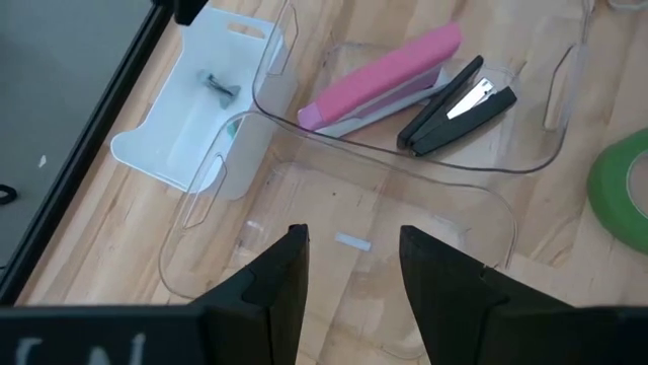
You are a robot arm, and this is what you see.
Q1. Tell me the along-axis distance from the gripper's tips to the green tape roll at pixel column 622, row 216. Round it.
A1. I'd say 17 centimetres.

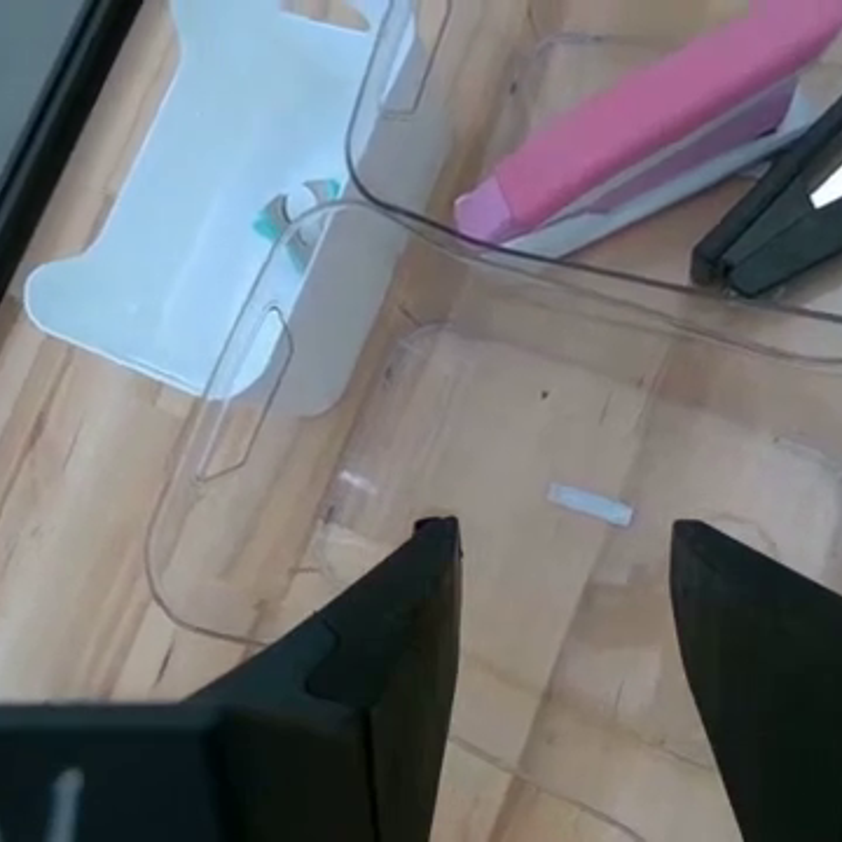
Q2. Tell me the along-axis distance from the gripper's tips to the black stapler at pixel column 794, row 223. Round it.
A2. I'd say 25 centimetres.

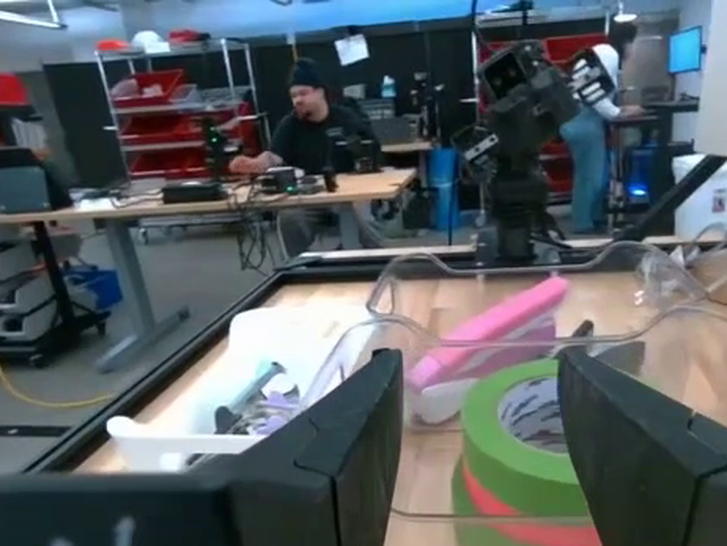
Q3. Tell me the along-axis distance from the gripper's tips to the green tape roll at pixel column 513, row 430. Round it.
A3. I'd say 16 centimetres.

